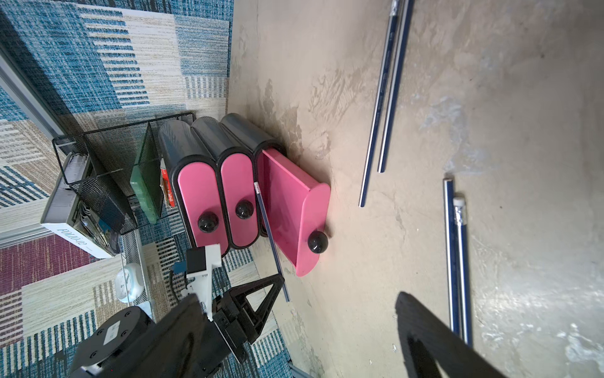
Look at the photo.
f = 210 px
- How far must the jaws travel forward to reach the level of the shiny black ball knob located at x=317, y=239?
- around 18.4cm
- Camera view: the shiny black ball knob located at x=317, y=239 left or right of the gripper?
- right
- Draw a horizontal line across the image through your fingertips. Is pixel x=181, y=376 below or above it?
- below
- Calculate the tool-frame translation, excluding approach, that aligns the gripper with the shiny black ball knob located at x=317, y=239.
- right: 2.6cm, down: 11.5cm
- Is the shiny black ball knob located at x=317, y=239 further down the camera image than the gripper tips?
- no
